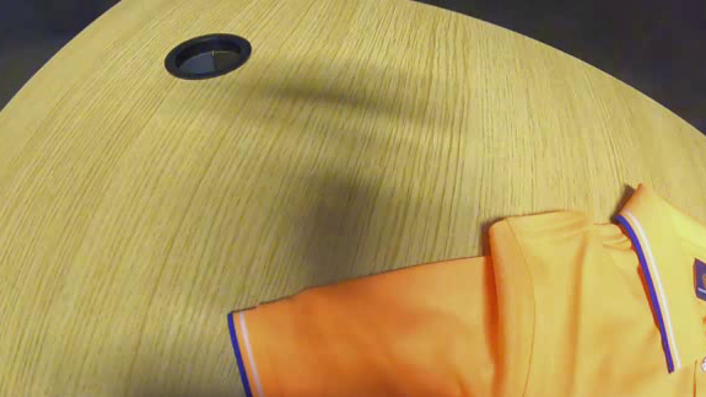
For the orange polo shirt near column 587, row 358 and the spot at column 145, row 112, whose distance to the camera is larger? spot at column 145, row 112
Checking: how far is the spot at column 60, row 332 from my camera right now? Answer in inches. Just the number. 5.1
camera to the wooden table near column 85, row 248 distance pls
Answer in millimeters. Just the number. 152
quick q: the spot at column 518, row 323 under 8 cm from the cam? No
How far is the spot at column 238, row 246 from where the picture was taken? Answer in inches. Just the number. 6.3
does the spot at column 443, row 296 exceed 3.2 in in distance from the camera Yes
